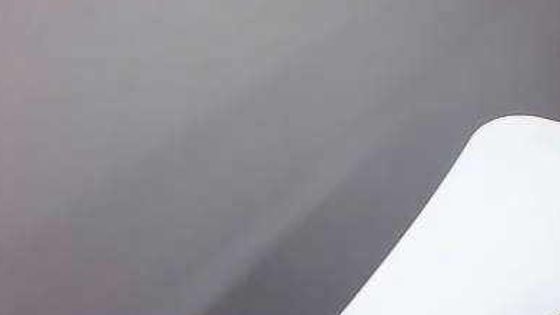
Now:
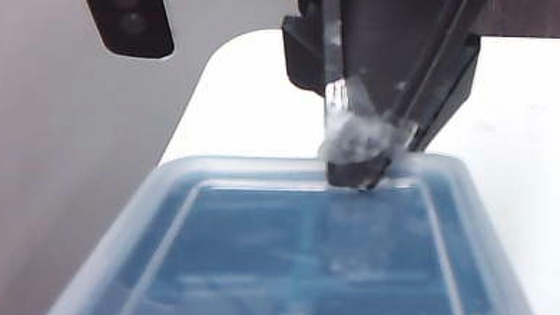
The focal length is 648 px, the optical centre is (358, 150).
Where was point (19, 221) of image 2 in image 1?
[269, 225]
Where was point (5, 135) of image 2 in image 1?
[280, 152]
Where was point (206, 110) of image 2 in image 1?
[469, 177]
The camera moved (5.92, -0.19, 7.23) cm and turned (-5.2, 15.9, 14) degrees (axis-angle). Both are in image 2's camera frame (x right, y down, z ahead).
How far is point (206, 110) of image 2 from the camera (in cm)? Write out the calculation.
Match in image 1: (469, 177)
Lens distortion: small
Without the rotation = (469, 177) rotated by (5.2, -15.9, -14) degrees = (286, 113)
Parallax in x = 286 − 206 = 80 px
Pixels from centre = 286 − 358 = -72 px
Depth = (focal length × move right − pixels from centre × move ahead) ÷ parallax = (648 × 5.92 − (-72) × 7.23) ÷ 80 = (3836.16 − (-520.56)) ÷ 80 = 4356.72 ÷ 80 = 54.5 cm
